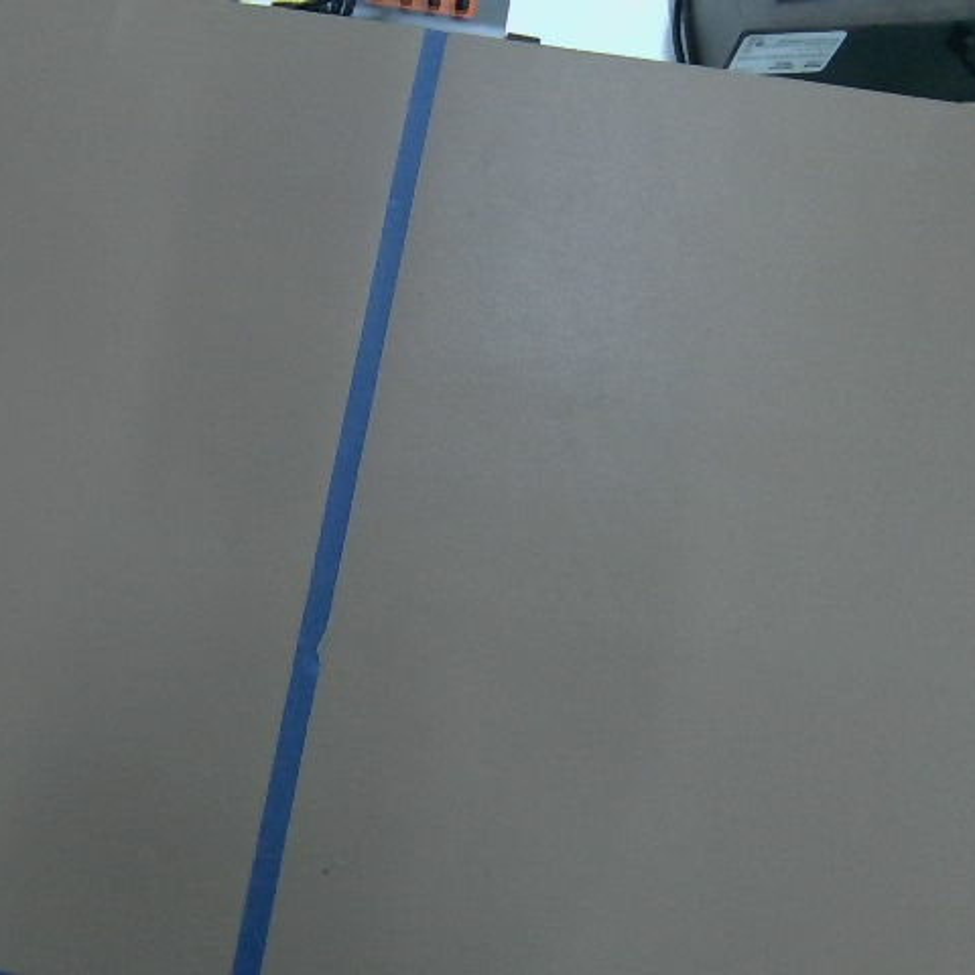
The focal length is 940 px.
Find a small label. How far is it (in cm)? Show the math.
Pixel: (762, 51)
Opposite edges: (733, 56), (835, 51)
Size in pixels = √((835 - 733)² + (56 - 51)²) = 102 px
Physical size ≈ 5.0 cm
Depth = focal length × physical size / size in pixels = 940 × 5.0 / 102 = 46.1 cm
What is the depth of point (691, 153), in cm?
39.3
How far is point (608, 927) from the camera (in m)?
0.33
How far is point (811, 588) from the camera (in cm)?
35.3
